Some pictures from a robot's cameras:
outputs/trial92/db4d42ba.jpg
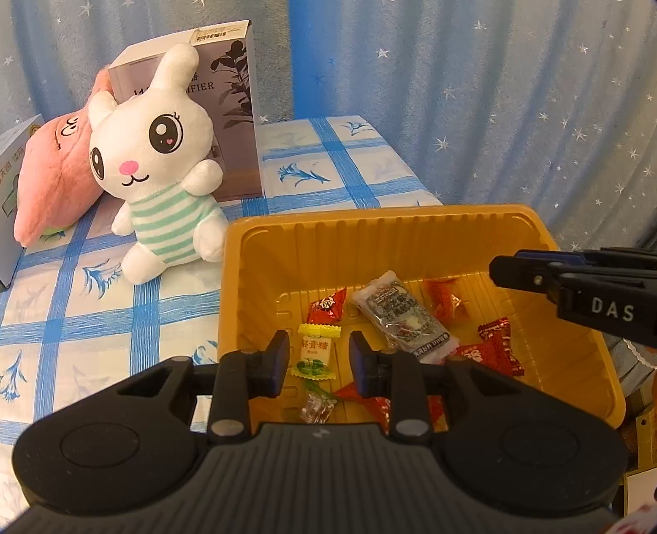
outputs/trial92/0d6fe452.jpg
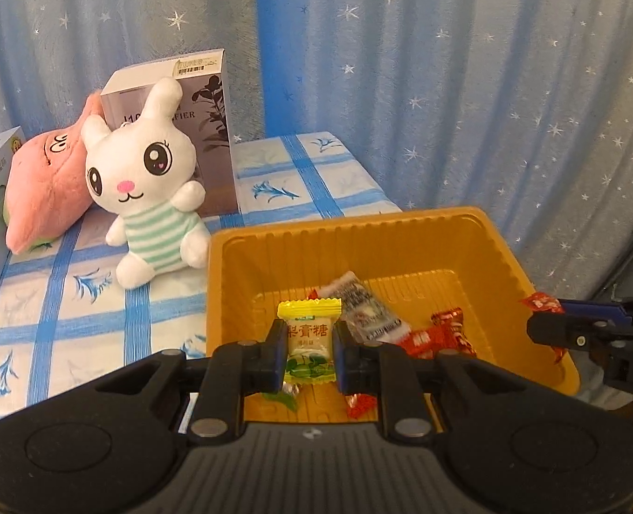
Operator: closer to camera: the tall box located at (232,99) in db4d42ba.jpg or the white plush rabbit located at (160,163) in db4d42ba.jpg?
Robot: the white plush rabbit
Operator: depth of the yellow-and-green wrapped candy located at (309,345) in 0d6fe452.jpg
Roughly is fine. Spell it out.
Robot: fourteen centimetres
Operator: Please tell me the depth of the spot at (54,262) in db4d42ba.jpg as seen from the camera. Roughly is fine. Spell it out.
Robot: twenty-eight centimetres
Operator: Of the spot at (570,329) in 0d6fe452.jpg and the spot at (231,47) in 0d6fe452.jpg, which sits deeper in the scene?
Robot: the spot at (231,47) in 0d6fe452.jpg
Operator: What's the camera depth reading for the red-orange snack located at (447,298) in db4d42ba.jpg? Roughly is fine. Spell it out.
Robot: twenty-five centimetres
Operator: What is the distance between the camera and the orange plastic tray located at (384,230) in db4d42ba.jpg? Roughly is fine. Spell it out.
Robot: twenty-four centimetres
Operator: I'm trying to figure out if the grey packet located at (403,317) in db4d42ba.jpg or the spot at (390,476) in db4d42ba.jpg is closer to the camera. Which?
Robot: the spot at (390,476) in db4d42ba.jpg
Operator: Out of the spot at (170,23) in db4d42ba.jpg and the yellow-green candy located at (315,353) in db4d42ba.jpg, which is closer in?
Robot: the yellow-green candy located at (315,353) in db4d42ba.jpg
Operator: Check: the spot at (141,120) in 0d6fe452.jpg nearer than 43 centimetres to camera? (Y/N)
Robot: Y
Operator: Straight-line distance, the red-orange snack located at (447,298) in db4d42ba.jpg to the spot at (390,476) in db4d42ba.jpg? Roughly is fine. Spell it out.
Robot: twenty-two centimetres
